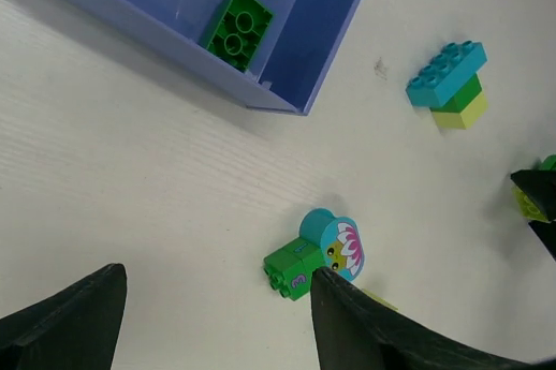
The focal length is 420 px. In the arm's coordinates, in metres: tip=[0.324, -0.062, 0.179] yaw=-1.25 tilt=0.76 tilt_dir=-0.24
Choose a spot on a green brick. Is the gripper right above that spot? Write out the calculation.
Green brick: at (472, 88)
Going straight down, the gripper lands at: (117, 196)
Offset right in the image ≈ 0.300 m
Offset up in the image ≈ 0.078 m
Image right, in the arm's axes = (cos(yaw), sin(yaw)) = (cos(-1.25), sin(-1.25)) = (0.315, -0.949)
Image up, in the arm's axes = (-sin(yaw), cos(yaw)) = (0.949, 0.315)
Move = offset right × image right + offset up × image up = 0.300 × (0.315, -0.949) + 0.078 × (0.949, 0.315) = (0.169, -0.260) m
Goal = tip + move = (0.324, -0.062) + (0.169, -0.260) = (0.493, -0.322) m
Length of the move = √(0.169² + (-0.260)²) = 0.310 m
Lined up (within 0.02 m)? 0.310 ≥ 0.02, so no
